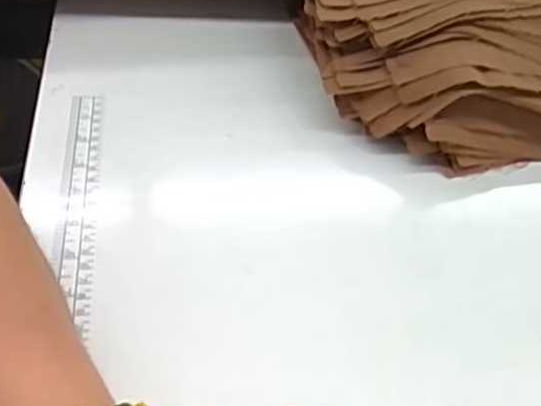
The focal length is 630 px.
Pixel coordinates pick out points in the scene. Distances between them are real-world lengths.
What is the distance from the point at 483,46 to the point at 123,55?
0.878 feet

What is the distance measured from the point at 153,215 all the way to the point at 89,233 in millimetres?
56

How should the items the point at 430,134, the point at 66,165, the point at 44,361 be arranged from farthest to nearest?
the point at 66,165 → the point at 430,134 → the point at 44,361

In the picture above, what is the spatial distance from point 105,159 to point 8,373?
254mm

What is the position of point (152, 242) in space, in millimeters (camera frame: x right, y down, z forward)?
(-92, 30, 493)

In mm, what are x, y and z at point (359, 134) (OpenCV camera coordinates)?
(62, -49, 448)

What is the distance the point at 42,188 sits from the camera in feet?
1.57

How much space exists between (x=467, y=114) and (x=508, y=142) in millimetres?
41

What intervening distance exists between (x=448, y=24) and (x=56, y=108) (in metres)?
0.28

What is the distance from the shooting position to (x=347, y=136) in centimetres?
44.7

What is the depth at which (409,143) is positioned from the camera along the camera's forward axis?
430mm

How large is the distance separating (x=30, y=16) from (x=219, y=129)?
24.6cm

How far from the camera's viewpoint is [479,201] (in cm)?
43.6

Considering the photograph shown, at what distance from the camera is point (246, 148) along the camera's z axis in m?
0.44

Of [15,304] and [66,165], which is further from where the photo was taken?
[66,165]

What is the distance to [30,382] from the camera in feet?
0.75

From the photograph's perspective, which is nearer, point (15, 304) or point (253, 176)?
point (15, 304)

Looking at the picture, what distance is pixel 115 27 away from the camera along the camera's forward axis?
20.52 inches

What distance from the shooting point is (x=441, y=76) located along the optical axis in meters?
0.42

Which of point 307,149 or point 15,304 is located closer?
point 15,304

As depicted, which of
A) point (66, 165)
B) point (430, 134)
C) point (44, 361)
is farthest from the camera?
point (66, 165)

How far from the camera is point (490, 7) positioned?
1.410 feet

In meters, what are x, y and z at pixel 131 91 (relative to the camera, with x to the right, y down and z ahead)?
(-0.101, -0.081, 0.450)
